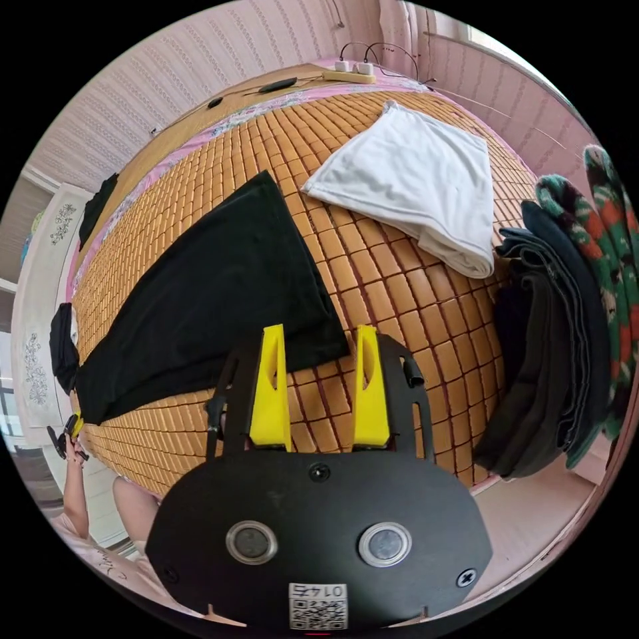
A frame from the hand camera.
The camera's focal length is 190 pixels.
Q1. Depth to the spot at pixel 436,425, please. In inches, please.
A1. Looks like 6.4 in.

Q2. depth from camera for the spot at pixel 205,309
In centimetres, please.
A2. The spot at pixel 205,309 sits about 21.9 cm away.

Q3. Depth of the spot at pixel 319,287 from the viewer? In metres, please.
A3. Close to 0.199 m.

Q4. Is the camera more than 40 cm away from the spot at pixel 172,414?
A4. No.

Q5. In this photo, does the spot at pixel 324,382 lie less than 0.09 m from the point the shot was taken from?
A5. No.

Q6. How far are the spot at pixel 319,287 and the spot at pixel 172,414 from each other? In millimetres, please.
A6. Just about 295 mm.

